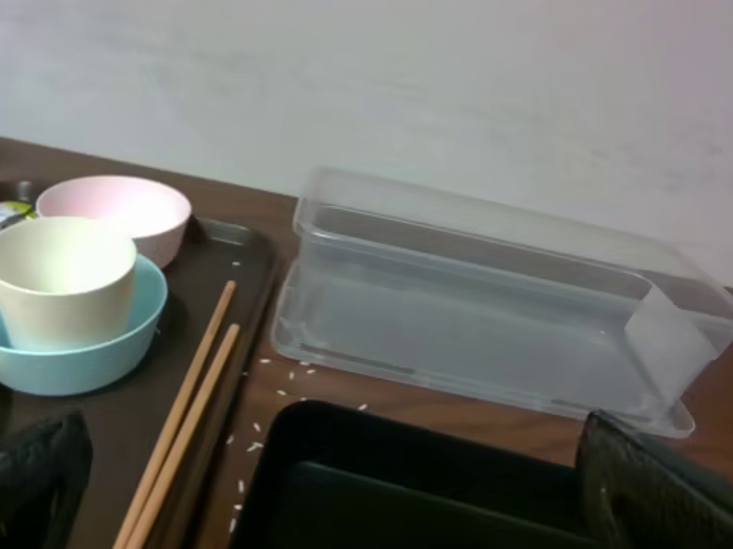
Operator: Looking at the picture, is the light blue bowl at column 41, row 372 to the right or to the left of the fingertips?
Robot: left
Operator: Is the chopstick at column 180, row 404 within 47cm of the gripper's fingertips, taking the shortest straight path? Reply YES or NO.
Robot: YES
